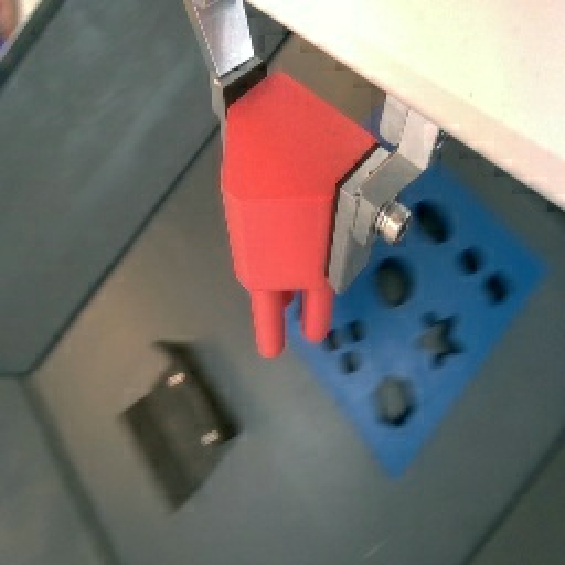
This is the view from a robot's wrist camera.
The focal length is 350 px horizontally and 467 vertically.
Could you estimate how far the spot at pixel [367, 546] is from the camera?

39.9 centimetres

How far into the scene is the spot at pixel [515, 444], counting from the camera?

38.0 centimetres

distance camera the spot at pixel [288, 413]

43.9 centimetres

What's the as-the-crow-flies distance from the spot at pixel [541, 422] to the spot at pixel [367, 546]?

22.0 centimetres

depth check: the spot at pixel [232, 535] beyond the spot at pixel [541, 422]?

yes

